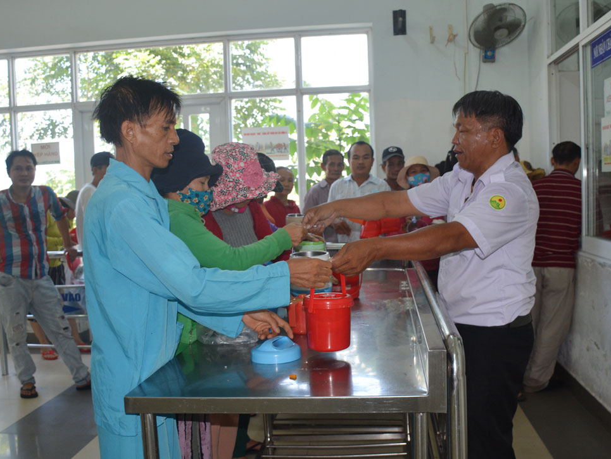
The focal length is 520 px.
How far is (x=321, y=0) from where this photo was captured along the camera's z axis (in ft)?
18.5

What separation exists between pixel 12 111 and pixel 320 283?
6490mm

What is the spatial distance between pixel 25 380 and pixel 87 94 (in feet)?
12.5

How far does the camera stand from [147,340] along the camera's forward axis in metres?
1.34

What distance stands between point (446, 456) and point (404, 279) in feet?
4.23

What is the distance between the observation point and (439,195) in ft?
7.28

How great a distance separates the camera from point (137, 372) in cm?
132

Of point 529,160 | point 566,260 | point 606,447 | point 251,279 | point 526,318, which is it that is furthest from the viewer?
point 529,160

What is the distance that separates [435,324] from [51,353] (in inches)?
174

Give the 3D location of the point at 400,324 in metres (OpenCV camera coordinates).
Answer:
(0.33, 0.33, 1.79)

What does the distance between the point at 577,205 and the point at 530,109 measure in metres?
2.11

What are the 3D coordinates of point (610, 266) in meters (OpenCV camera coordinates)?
(1.78, 0.22, 3.02)

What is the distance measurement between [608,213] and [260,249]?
2477 mm

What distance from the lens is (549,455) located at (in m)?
2.69

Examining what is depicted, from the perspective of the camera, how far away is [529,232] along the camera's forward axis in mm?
1756

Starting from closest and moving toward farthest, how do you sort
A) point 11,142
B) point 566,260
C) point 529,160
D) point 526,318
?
point 526,318, point 566,260, point 529,160, point 11,142

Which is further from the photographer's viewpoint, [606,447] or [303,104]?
[303,104]

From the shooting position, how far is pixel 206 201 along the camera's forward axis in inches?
70.3

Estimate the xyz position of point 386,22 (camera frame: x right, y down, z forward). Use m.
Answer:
(0.87, -2.22, 5.56)

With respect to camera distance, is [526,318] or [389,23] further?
[389,23]

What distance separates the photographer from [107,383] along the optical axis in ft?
4.32

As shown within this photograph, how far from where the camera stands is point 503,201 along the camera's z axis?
166 cm

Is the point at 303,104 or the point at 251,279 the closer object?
the point at 251,279
